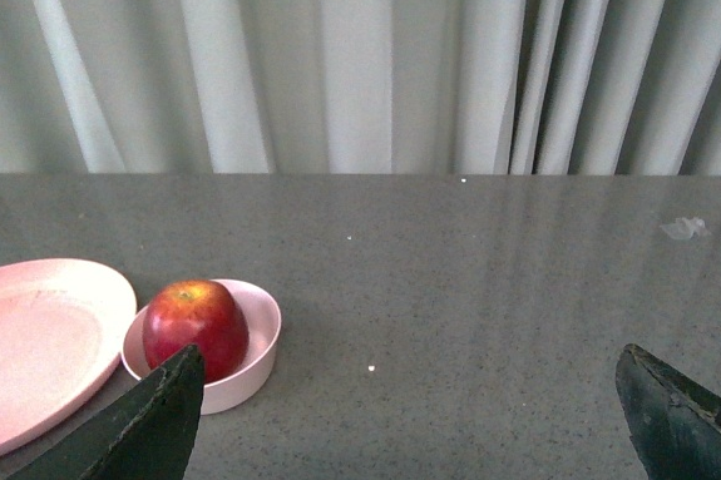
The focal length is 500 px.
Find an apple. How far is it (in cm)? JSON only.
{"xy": [196, 327], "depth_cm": 35.0}
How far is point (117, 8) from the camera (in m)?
0.600
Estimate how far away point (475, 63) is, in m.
0.627
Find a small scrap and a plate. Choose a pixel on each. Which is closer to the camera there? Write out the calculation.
Small scrap: at (685, 227), depth ~ 59.6 cm
Plate: at (38, 351), depth ~ 41.6 cm
Compare the depths: 41.6 < 59.6
Closer to the camera: plate
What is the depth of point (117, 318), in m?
0.446
